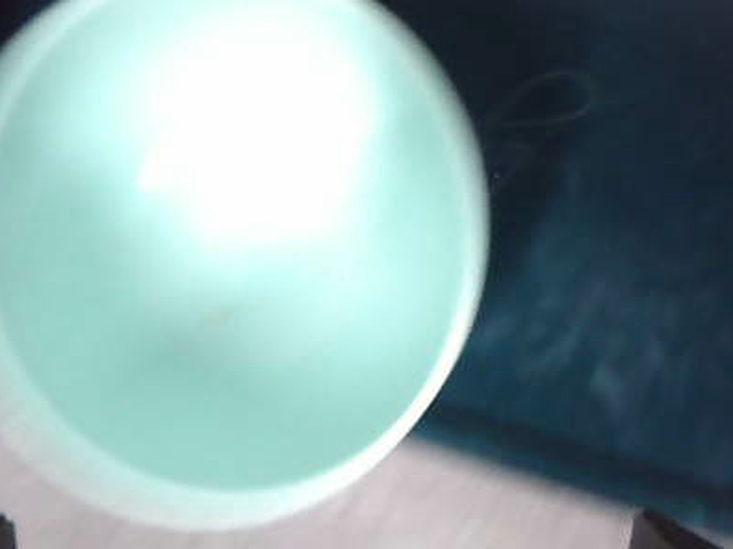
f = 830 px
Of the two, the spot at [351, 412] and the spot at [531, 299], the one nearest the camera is the spot at [351, 412].
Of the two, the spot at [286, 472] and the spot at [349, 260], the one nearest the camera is the spot at [286, 472].
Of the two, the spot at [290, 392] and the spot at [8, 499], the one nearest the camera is the spot at [290, 392].
